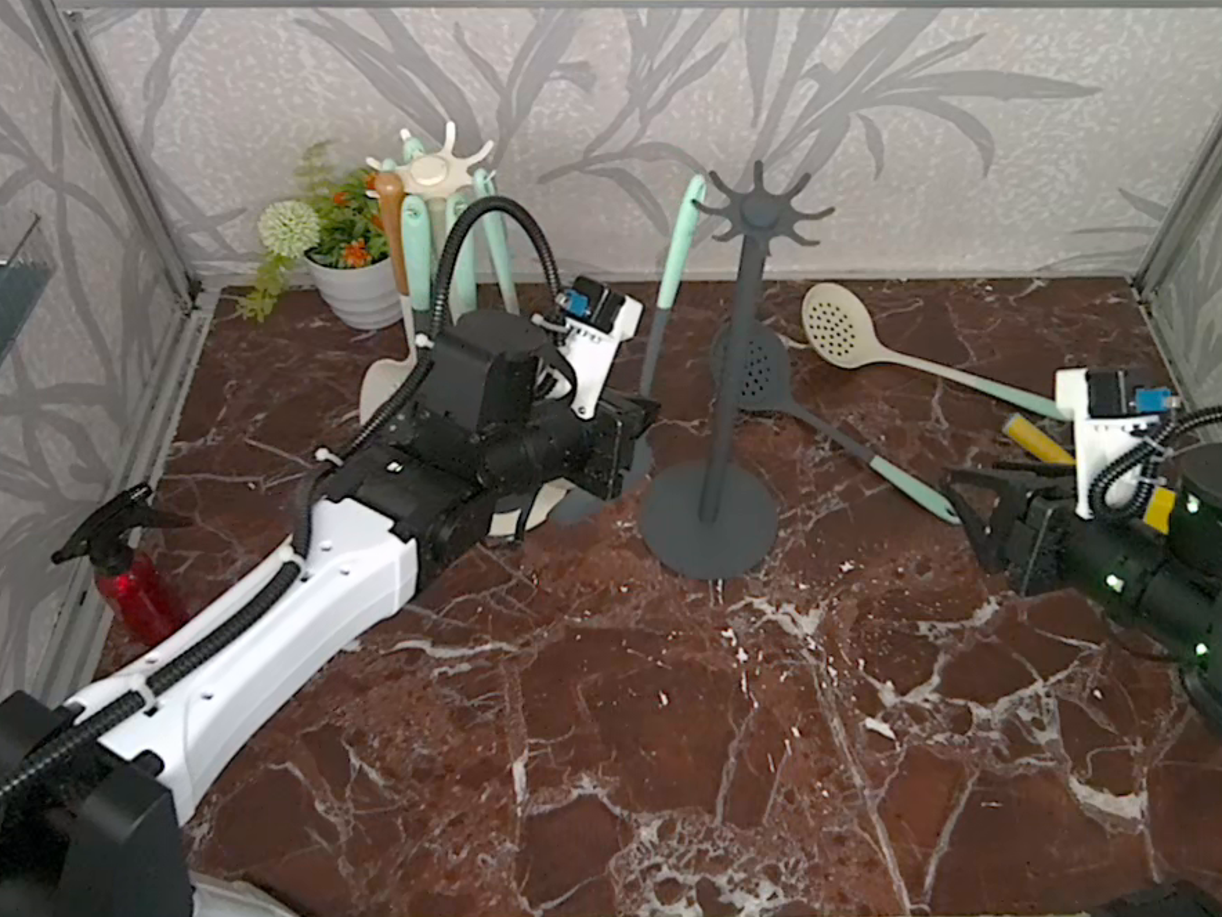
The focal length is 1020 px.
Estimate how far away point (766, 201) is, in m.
0.730
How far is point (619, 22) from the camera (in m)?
1.013
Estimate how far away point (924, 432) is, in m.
1.093
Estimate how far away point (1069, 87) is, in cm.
107.6
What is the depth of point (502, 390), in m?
0.620
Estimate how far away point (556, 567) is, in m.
0.989
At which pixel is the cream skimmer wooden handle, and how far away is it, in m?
(391, 186), 0.726 m
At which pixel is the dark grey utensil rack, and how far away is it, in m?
(702, 522), 1.014 m
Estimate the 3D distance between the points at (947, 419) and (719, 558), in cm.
30.8
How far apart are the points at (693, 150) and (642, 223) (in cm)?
11.7
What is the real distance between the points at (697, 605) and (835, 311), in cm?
39.5
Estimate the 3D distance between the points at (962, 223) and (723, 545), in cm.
51.4
